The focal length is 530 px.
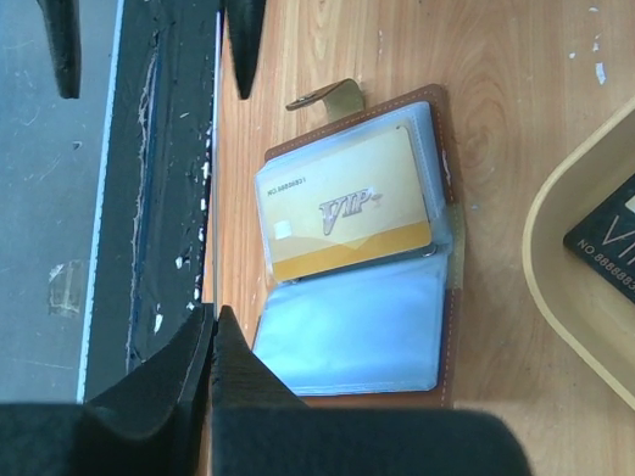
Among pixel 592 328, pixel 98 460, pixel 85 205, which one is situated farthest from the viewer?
pixel 85 205

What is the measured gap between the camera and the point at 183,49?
1.226 feet

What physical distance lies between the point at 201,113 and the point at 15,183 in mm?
283

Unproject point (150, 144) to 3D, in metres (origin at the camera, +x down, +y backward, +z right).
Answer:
(-0.070, -0.375, -0.123)

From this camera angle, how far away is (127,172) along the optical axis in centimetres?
38.5

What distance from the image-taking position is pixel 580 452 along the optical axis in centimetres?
20.0

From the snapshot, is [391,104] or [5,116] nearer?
[391,104]

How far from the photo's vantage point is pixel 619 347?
0.644ft

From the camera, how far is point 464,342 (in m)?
0.229

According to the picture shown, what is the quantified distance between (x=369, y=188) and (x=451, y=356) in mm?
81

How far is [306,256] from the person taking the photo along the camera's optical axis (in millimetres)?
263

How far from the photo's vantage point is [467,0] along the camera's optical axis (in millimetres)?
253

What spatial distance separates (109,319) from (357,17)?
26.4cm

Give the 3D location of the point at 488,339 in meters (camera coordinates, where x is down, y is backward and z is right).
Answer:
(0.041, -0.224, 0.068)

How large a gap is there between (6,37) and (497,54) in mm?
584

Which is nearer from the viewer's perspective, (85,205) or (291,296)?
(291,296)

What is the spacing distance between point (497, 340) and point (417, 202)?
0.064 meters

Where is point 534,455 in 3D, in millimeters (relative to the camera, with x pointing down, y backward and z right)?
(82, -208, 80)

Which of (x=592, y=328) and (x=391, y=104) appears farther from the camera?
(x=391, y=104)

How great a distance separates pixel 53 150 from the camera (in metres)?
0.464

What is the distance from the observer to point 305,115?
299 mm

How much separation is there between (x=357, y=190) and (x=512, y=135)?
67mm

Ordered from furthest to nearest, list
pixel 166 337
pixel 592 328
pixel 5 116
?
pixel 5 116 > pixel 166 337 > pixel 592 328
